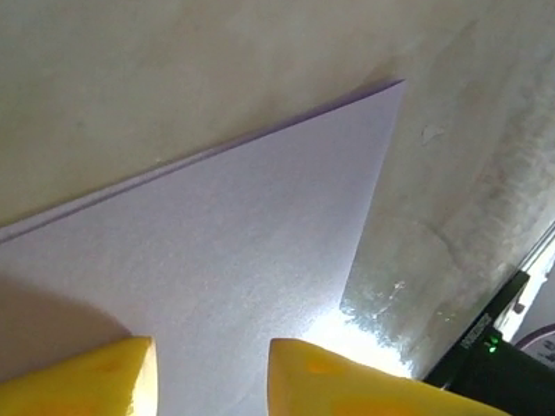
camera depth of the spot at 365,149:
12.5 centimetres
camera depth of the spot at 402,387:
7.8 centimetres
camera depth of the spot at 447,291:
28.3 centimetres
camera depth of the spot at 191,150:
7.8 centimetres
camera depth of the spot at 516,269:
46.2 centimetres
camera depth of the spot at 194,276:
9.5 centimetres
